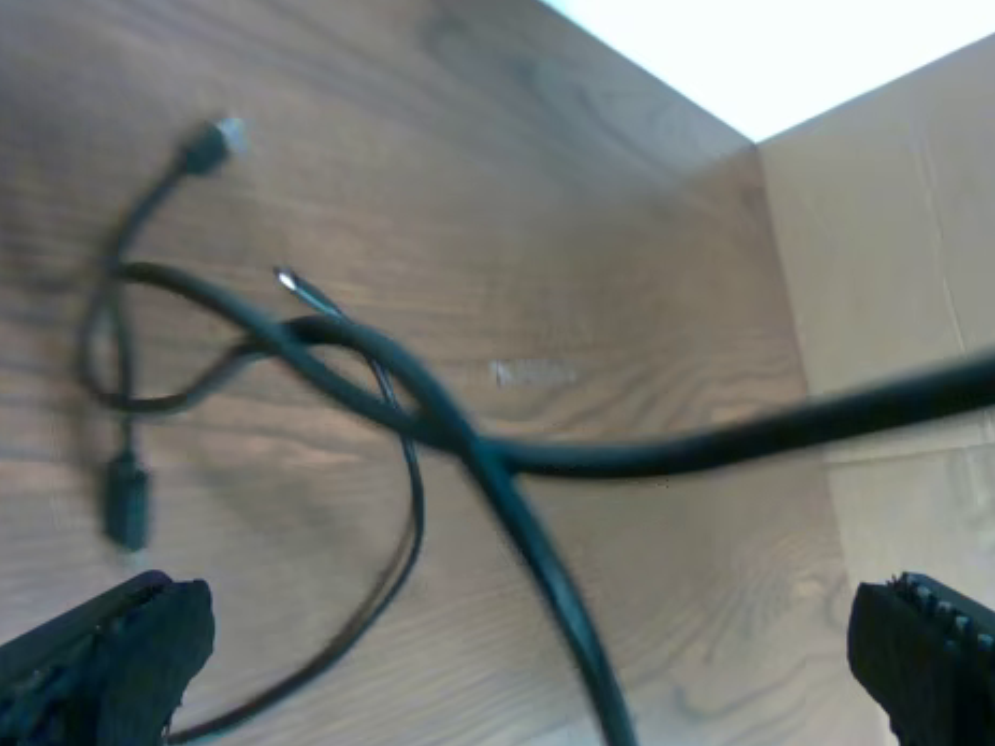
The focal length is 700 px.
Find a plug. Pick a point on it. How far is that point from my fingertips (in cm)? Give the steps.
Where the fingertips would meet: pixel (529, 616), depth ~ 9.5 cm
Plug: pixel (127, 478), depth ~ 25.5 cm
Ahead = object depth - fingertip depth = 25.5 - 9.5 = 16.0 cm
Right of the fingertips ~ -14.9 cm
Down from the fingertips ~ 0.7 cm
Distance = sqrt(ahead**2 + right**2 + down**2) = sqrt(16.0**2 + (-14.9)**2 + 0.7**2) = 21.9 cm
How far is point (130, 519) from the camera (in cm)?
25.3
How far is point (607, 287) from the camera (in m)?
0.539
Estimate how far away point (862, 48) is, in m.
0.712
